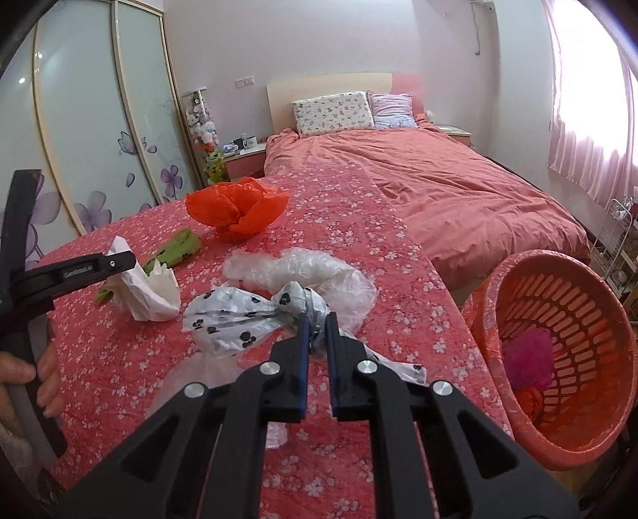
[INFO] viewer distance to the surface at (421, 180): 1041 millimeters.
[INFO] lens-to-surface at (512, 294) distance: 267 millimeters.
[INFO] line length the surface at (421, 180) to the surface at (280, 265): 1047 millimeters.
[INFO] front-most of the surface at (280, 265), the surface at (331, 85): The surface at (280, 265).
[INFO] farther item, the surface at (312, 175) vs the surface at (480, 388): The surface at (312, 175).
